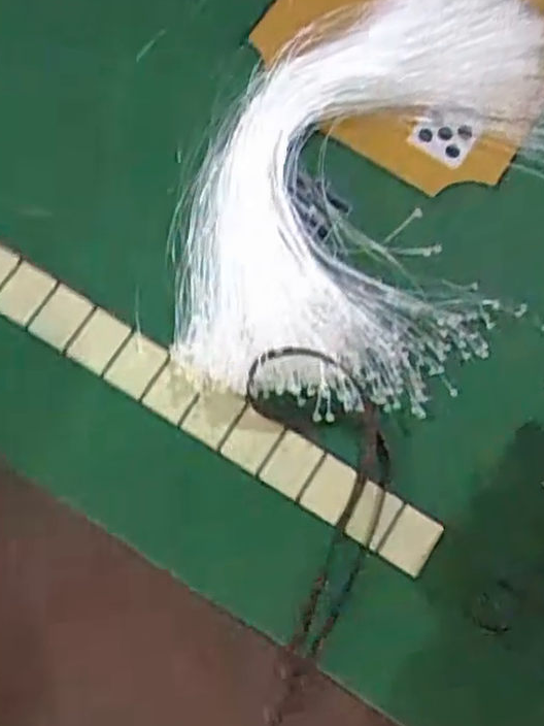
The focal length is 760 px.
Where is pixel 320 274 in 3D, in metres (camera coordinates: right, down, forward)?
(0.033, -0.059, 0.519)

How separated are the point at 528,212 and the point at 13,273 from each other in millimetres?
376

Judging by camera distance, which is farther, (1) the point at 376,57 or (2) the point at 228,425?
(1) the point at 376,57

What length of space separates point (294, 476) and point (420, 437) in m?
0.091

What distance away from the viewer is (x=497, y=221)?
1.880 ft

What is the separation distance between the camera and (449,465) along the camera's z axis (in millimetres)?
511

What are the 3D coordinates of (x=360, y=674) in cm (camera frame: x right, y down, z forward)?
(5.5, 19.5, 46.3)

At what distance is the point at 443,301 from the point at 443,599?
0.654 feet

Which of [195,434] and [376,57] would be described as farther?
[376,57]

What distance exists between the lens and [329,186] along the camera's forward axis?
558 mm

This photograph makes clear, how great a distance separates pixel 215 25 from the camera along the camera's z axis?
0.694m

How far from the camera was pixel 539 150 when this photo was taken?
57.5cm

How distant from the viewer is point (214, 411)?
50.8 centimetres

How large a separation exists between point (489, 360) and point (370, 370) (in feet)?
0.288

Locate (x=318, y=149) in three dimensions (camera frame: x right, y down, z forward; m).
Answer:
(0.034, -0.153, 0.556)

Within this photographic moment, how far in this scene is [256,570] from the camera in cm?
48.4

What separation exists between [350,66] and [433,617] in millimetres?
388

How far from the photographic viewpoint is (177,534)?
487 mm

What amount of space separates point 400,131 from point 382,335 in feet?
0.539

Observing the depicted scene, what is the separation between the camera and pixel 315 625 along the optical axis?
18.64 inches
